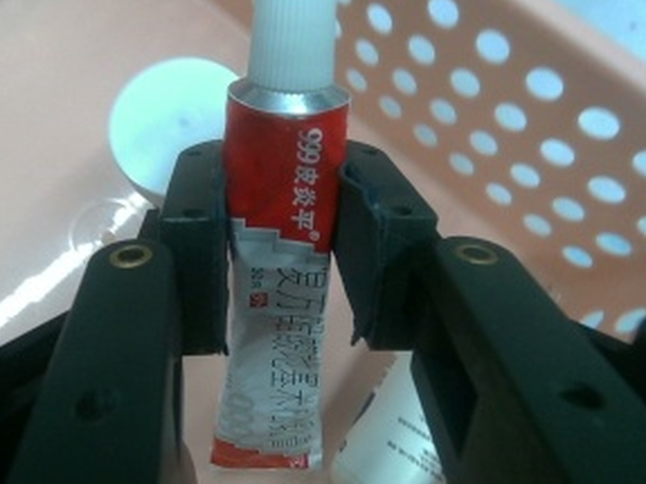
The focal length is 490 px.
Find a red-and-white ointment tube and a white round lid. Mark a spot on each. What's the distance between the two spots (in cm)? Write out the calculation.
Red-and-white ointment tube: at (286, 169), depth ≈ 8.7 cm
White round lid: at (158, 136), depth ≈ 12.7 cm
Gap in the image plane ≈ 3.3 cm
Depth gap = 12.7 − 8.7 = 4.0 cm
Distance = √(gap in the image plane² + depth gap²) = √(3.3² + 4.0²) = 5.2 cm
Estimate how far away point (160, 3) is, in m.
0.20
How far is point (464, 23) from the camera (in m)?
0.12
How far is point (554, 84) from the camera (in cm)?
11.3
